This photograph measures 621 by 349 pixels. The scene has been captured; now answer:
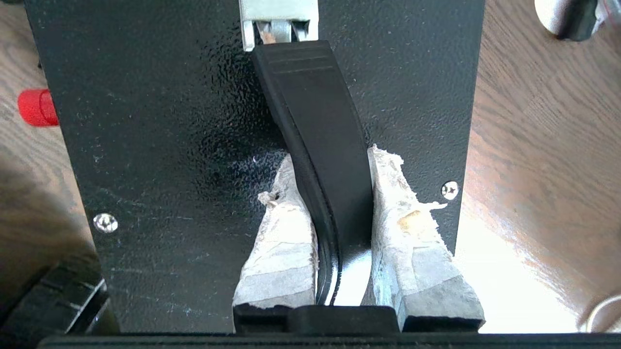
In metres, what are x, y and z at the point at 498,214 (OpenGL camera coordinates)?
(0.295, -0.057, -0.482)

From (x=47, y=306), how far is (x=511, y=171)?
0.614 m

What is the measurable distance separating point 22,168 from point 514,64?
25.84 inches

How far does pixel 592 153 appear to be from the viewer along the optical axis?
0.471 metres

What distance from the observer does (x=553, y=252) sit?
514 mm

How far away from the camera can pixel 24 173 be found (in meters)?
0.397

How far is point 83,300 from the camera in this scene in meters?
0.350

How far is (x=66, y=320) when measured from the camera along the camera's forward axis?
1.072 ft

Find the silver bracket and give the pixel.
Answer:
(279, 19)

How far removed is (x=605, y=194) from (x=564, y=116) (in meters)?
0.161

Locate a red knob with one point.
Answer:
(36, 106)

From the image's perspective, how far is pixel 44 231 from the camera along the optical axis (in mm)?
419

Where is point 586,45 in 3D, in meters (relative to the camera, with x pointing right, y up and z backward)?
(0.376, 0.178, -0.417)

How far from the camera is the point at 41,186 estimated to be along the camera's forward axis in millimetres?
403

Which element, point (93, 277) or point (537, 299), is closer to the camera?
point (93, 277)

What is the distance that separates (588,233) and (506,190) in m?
0.183

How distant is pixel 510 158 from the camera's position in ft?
1.505

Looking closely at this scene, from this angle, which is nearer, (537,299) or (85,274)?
(85,274)
